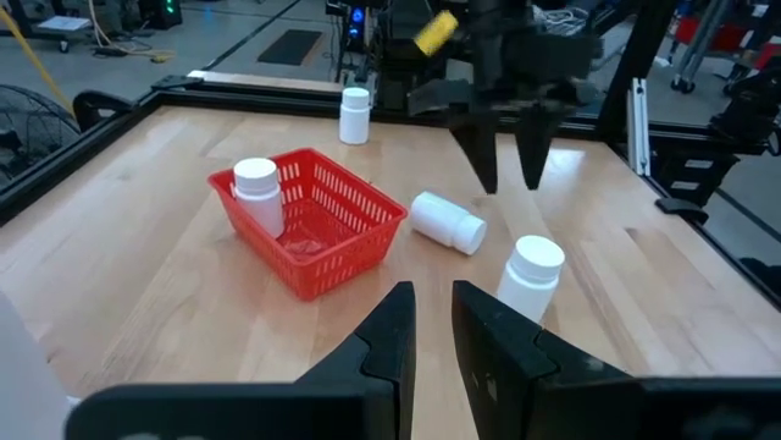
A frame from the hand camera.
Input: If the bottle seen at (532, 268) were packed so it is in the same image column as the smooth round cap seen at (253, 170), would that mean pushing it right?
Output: No.
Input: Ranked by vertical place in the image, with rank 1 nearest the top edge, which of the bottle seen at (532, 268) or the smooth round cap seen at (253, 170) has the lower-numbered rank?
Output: The smooth round cap.
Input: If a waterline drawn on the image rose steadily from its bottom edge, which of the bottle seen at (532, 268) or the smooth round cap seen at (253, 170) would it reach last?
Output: The smooth round cap.
